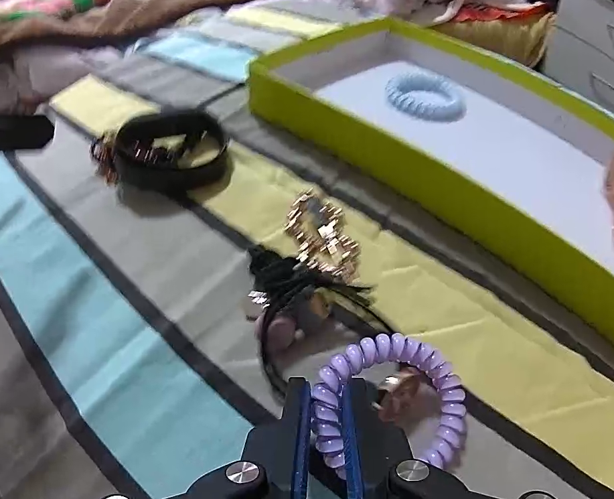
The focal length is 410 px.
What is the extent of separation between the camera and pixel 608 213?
0.200 metres

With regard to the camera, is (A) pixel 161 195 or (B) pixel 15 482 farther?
(A) pixel 161 195

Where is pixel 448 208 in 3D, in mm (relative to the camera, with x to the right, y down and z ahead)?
(65, -20, 183)

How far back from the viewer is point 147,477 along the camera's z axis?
4.61 inches

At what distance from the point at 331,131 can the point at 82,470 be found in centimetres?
19.3

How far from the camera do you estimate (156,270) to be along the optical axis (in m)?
0.174

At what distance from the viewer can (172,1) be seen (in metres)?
0.579

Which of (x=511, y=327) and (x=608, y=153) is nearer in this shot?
(x=511, y=327)

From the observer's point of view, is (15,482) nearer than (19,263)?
Yes

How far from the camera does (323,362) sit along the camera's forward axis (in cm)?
14.7

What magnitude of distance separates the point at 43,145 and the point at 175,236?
0.077 m

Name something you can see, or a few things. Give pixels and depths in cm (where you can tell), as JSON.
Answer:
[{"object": "green tray", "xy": [459, 181], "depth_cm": 16.8}, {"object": "purple spiral hair tie", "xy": [422, 368]}, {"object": "blue spiral tie", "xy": [424, 97]}, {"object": "gold clip", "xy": [322, 234], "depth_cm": 18.4}]

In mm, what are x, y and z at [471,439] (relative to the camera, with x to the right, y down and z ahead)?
(58, 66, 126)

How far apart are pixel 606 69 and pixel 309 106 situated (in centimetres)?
91.9

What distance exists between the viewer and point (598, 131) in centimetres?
22.5

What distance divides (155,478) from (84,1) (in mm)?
912

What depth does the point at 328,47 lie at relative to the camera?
0.901 feet

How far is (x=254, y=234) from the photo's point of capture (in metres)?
0.186
